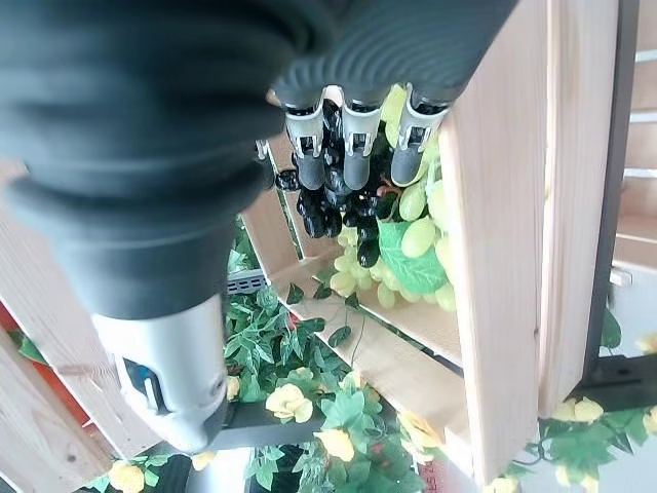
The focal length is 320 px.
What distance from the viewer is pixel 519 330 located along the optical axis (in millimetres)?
165

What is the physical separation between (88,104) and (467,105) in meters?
0.11

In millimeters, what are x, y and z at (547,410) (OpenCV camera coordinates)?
(144, 91, 199)

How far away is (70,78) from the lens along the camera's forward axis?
41mm

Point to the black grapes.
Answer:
(330, 211)

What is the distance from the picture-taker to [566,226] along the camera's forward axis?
0.16 m

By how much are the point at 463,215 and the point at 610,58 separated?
106 millimetres

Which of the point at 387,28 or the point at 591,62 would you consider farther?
the point at 591,62

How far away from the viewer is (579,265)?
0.570 ft

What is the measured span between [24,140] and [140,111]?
0.02 m

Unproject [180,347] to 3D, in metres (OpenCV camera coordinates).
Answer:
(-0.028, 0.018, 0.068)

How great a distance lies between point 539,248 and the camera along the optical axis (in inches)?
6.09

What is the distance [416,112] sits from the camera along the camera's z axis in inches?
4.30

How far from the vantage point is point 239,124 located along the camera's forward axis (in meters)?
0.05

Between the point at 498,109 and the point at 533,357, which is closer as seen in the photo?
the point at 498,109

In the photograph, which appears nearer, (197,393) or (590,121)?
(197,393)

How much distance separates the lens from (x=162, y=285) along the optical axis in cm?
6.0

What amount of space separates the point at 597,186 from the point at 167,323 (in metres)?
0.21
